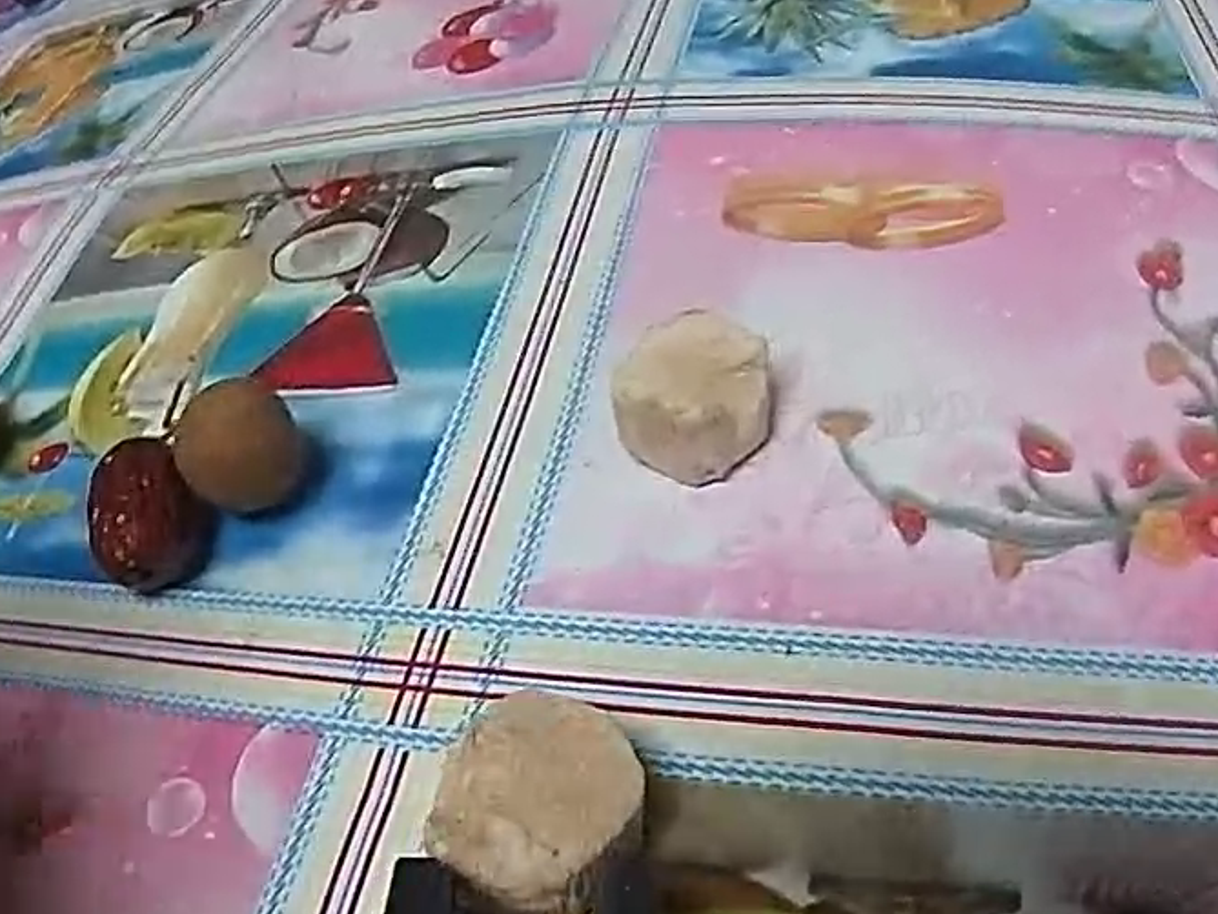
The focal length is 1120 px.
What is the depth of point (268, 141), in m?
0.27
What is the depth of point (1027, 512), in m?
0.15
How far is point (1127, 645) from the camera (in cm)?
13.3
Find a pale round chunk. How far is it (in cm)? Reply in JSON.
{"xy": [694, 385], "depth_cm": 16.1}
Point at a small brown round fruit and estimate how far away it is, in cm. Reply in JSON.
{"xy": [239, 443], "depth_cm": 17.3}
